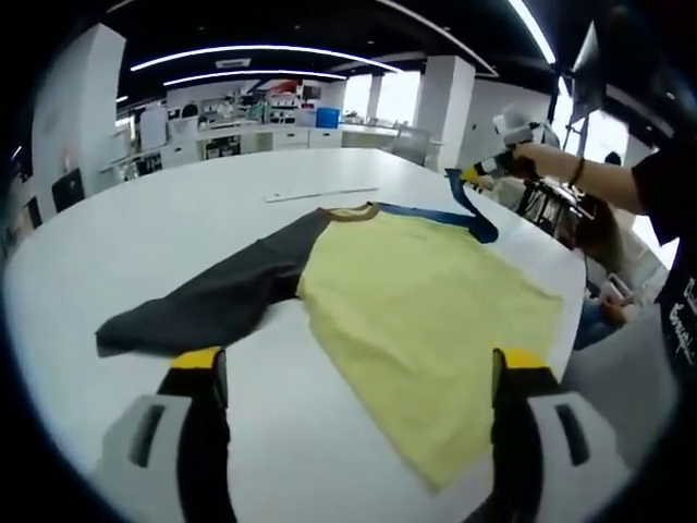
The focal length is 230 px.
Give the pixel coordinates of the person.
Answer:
(653, 196)

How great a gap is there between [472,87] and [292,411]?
5.12 m

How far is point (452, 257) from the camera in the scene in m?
0.36

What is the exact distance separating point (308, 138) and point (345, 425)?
2.49 m

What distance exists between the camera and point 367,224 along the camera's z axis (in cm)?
41.0

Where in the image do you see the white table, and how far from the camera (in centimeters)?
[196, 207], 41.4 centimeters

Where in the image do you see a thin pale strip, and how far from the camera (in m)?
(321, 194), 0.518 m

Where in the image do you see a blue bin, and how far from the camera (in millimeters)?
[326,117], 2234 millimeters

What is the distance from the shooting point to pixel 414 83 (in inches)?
154.65

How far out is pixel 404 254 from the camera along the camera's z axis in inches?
13.71

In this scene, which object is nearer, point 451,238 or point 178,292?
point 178,292

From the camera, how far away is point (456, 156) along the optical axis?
3979 mm

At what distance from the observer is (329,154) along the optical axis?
933mm

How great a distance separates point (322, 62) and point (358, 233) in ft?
21.23

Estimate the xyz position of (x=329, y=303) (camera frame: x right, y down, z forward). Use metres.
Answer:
(-0.031, 0.050, 0.248)

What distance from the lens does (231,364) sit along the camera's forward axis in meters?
0.17

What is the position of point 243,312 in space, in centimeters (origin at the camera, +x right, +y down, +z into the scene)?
(-12.3, 5.9, 22.2)

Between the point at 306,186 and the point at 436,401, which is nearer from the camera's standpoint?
the point at 436,401

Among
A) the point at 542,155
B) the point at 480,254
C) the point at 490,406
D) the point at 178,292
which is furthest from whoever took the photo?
the point at 480,254

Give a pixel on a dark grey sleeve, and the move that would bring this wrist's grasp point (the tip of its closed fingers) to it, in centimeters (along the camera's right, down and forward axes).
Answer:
(207,305), offset (-16.6, 0.3, 9.0)

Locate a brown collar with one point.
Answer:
(351, 214)

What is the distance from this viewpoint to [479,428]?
0.14 meters

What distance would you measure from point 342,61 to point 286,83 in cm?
153.1
